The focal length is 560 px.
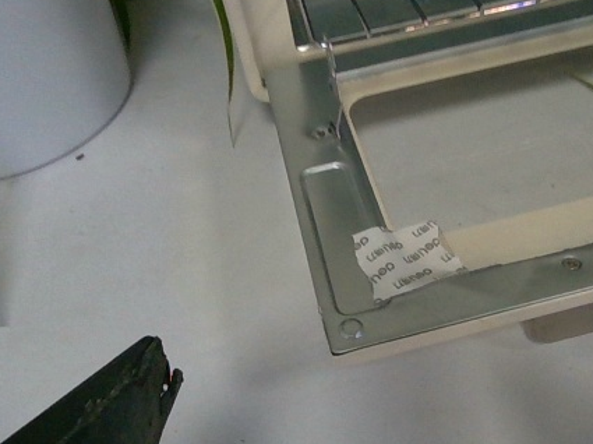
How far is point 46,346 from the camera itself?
0.767ft

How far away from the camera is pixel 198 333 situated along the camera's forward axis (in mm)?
226

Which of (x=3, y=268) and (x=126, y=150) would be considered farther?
(x=126, y=150)

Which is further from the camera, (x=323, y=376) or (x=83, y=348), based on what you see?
(x=83, y=348)

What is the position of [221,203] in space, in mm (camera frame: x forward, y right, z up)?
(278, -37, 9)

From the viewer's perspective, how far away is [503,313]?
0.161 meters

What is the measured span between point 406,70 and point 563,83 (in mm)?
107

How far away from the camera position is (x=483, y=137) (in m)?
0.281

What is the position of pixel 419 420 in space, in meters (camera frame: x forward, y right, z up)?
(0.186, 0.042, -0.069)

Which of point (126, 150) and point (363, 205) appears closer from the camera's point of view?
point (363, 205)

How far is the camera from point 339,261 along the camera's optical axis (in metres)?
0.185

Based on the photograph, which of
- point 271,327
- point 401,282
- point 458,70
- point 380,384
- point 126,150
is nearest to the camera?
point 401,282

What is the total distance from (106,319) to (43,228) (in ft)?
0.245

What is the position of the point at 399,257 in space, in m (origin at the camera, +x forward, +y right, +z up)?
(0.182, 0.034, -0.012)

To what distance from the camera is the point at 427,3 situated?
0.272 m

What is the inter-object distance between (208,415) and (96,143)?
190 millimetres

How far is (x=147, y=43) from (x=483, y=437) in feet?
1.101

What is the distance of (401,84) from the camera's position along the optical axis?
25.2 cm

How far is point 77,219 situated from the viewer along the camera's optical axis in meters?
0.286

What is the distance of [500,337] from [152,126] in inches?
8.97

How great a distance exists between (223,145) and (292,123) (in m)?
0.077

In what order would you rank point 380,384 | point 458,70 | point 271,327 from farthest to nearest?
point 458,70 > point 271,327 > point 380,384

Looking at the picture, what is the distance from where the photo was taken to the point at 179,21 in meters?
0.412
